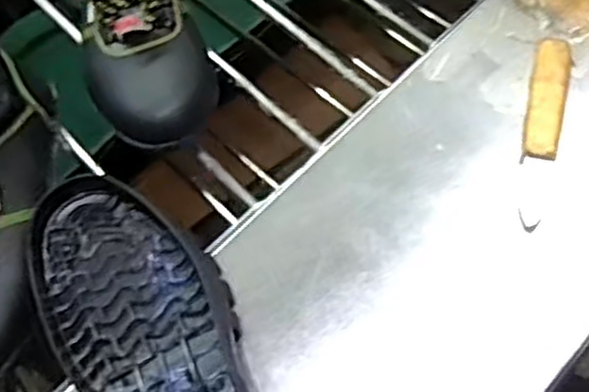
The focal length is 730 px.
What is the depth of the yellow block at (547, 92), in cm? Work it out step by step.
Endpoints: (555, 38), (538, 160)
True span ≈ 9.6 cm
Span in pixels = √((555 − 538)² + (160 − 38)²) = 123 px
Distance = focal length × true span / span in pixels = 730 × 9.6 / 123 = 57.0 cm
